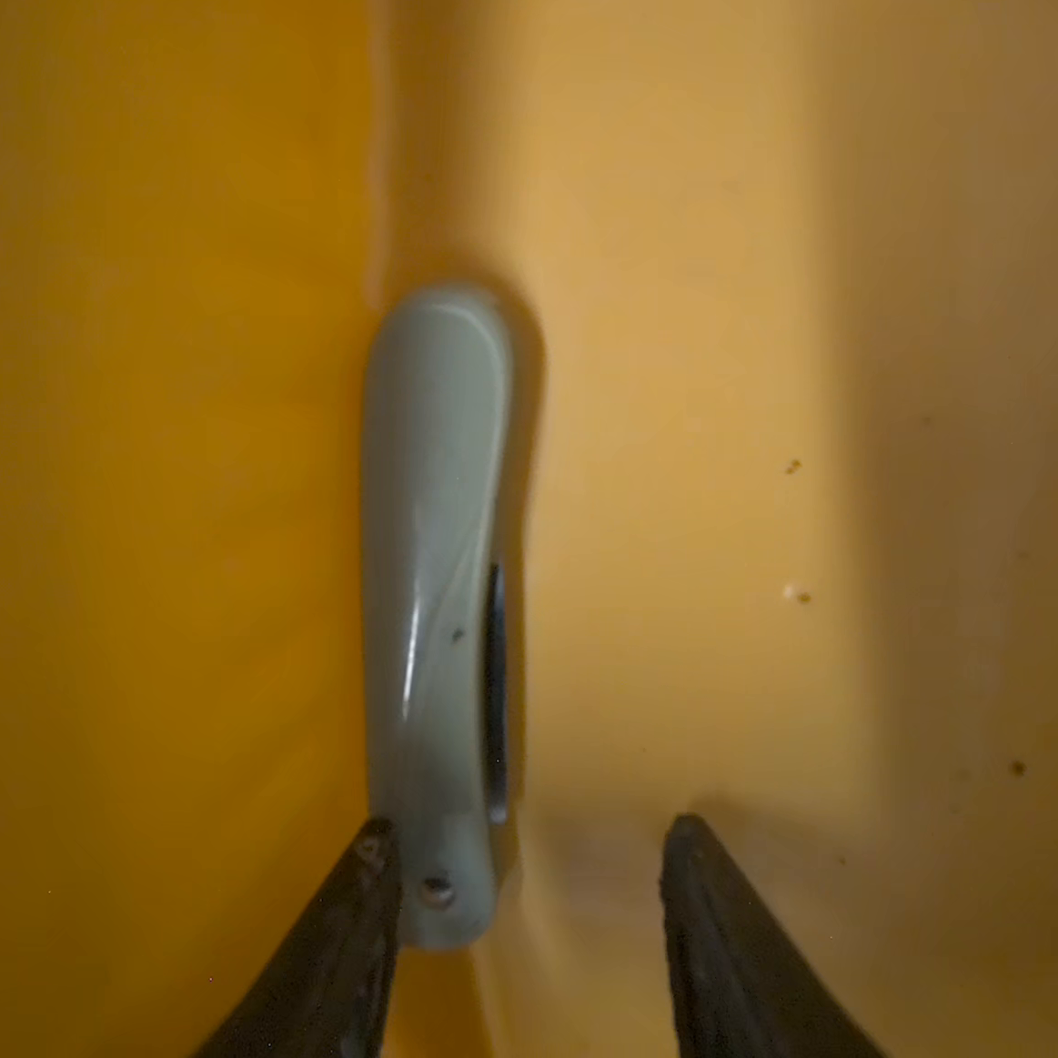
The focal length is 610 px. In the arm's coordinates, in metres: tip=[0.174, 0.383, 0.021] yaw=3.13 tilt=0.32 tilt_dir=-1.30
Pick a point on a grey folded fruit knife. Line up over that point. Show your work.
Grey folded fruit knife: at (438, 580)
Spot straight below the gripper: (525, 818)
Error right in the image ≈ -0.012 m
Error up in the image ≈ 0.041 m
Image right, in the arm's axes = (cos(yaw), sin(yaw)) = (cos(3.13), sin(3.13)) = (-1.000, 0.012)
Image up, in the arm's axes = (-sin(yaw), cos(yaw)) = (-0.012, -1.000)
Move = error right · image right + error up · image up = -0.012 · (-1.000, 0.012) + 0.041 · (-0.012, -1.000) = (0.012, -0.041) m
New position = tip + move = (0.174, 0.383) + (0.012, -0.041) = (0.186, 0.342) m
Distance to move = √(0.012² + (-0.041)²) = 0.043 m
Lined up before moving (within 0.02 m)? 0.043 ≥ 0.02, so no
